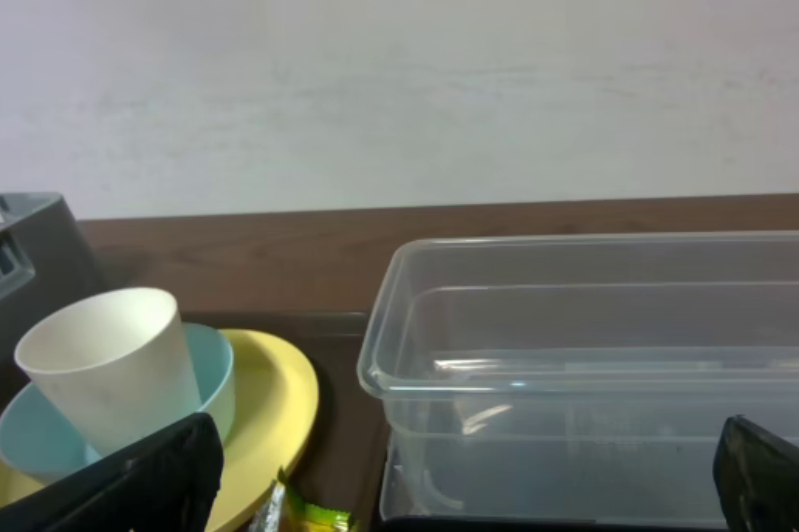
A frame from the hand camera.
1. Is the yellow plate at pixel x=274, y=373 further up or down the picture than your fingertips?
Up.
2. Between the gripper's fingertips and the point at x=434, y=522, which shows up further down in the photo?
The point at x=434, y=522.
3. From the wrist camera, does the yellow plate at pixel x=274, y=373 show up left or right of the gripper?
left
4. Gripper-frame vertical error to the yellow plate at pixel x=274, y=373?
5.3 inches down.
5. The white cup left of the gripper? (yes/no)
Yes.
